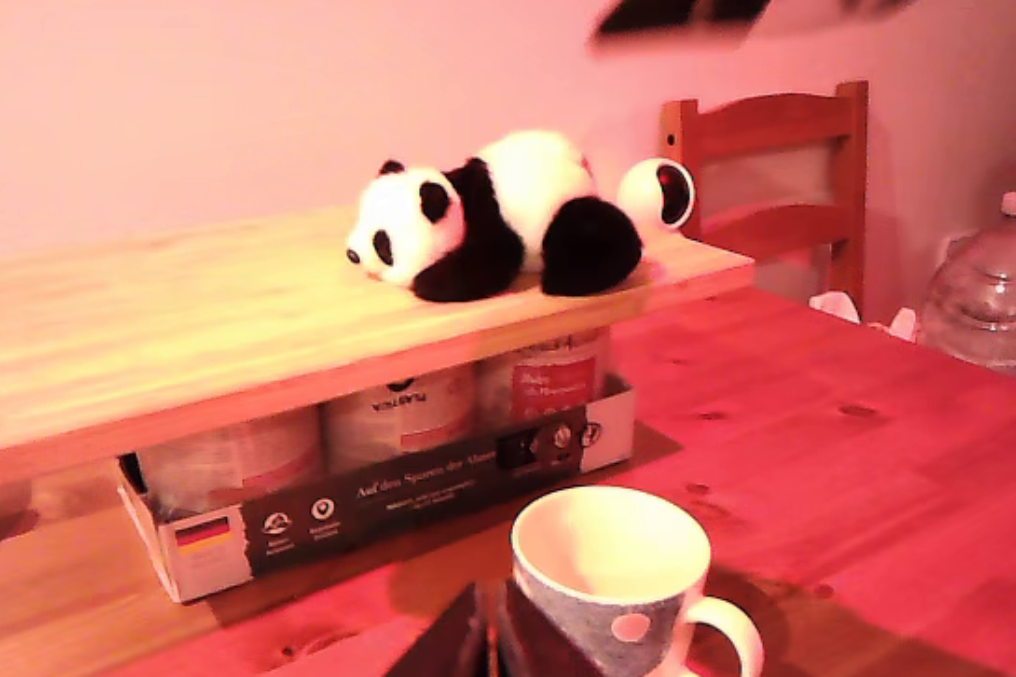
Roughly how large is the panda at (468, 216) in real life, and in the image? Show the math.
Real span ≈ 15.4 cm
Endpoints: (357, 222), (619, 210)
Span in the image = √((619 − 357)² + (222 − 210)²) = 262 px
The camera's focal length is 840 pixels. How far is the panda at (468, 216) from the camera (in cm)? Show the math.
Depth = focal length × real span ÷ span in the image = 840 × 15.4 ÷ 262 = 49.4 cm
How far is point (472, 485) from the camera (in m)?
0.530
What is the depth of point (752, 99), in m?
1.014
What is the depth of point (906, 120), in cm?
119.3
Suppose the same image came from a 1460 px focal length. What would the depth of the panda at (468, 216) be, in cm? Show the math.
Depth = focal length × real span ÷ span in the image = 1460 × 15.4 ÷ 262 = 85.8 cm
